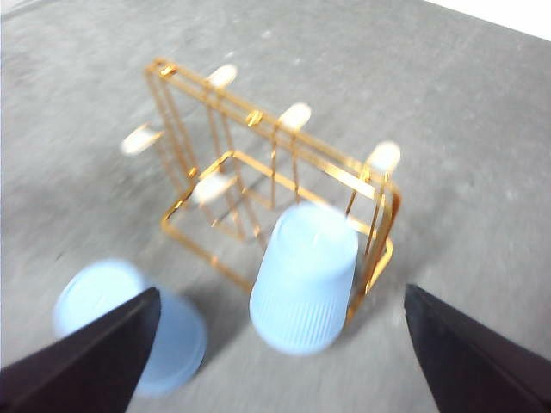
The side of the gripper that the blue ribbed cup at (301, 290) is on is the right.
